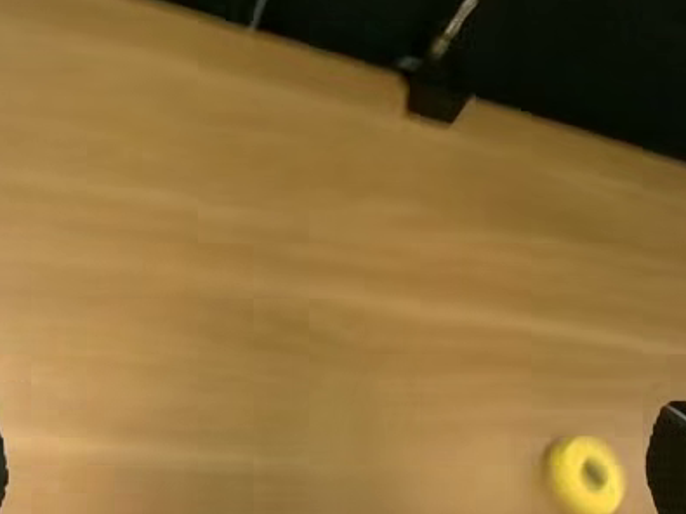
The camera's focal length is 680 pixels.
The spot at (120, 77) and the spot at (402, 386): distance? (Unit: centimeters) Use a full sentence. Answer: The real-world distance between the spot at (120, 77) and the spot at (402, 386) is approximately 28 cm.
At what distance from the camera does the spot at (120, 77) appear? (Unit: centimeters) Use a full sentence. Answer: The range from the camera to the spot at (120, 77) is 46 cm.
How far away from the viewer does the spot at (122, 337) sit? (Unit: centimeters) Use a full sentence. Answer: The camera is separated from the spot at (122, 337) by 36 cm.
